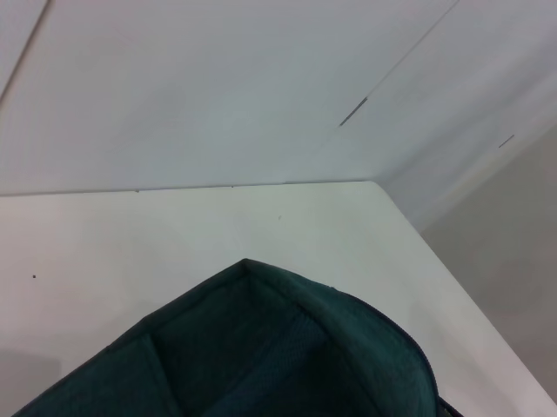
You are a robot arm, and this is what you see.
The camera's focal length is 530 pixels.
Q1. Estimate the true distance between the spot at pixel (41, 110) and the spot at pixel (537, 235). Measure in cm. Number only.
A1. 149.4

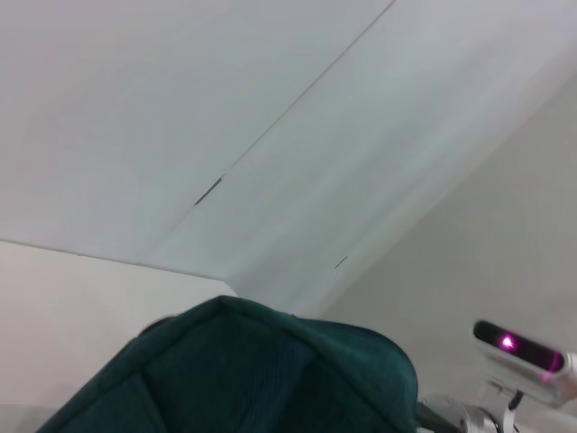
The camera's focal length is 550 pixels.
Q2. Estimate the true distance between the spot at pixel (252, 225) and the spot at pixel (26, 184). Measure in cm. Number only.
A2. 39.8

